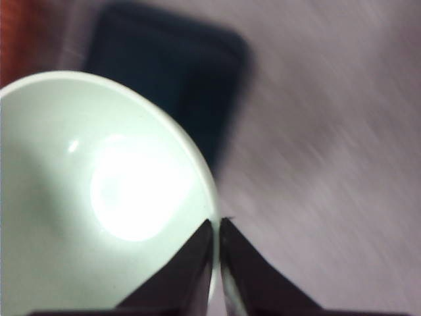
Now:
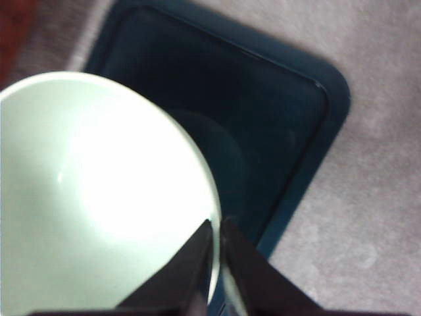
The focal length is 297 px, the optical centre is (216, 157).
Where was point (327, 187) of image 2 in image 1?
[254, 125]
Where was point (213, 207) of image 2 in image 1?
moved
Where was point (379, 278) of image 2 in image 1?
[294, 183]
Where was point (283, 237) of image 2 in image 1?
[229, 163]
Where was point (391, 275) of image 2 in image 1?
[302, 180]
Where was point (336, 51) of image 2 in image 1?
[251, 36]
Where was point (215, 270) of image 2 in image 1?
moved
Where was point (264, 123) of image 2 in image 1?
[210, 87]
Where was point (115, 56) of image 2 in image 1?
[111, 55]
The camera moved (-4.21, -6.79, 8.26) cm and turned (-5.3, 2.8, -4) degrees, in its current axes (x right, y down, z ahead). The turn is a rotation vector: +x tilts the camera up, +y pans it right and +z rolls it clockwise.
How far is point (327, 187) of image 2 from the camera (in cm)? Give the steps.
Same point in image 1: (254, 125)
Lens distortion: small
Without the rotation = (254, 125) rotated by (5.3, -2.8, 4) degrees = (243, 99)
Parallax in y = 99 - 187 = -88 px
Pixels from centre = 99 - 157 = -58 px
Depth = (focal length * move down - pixels from centre * move ahead) / parallax = (297 * (-6.79) - (-58) * 8.26) / (-88) = (-2016.63 - (-479.08)) / (-88) = -1537.55 / (-88) = 17.5 cm
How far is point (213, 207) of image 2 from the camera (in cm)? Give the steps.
Same point in image 1: it moved, so can't triangulate
Estimated depth ~ 11.4 cm
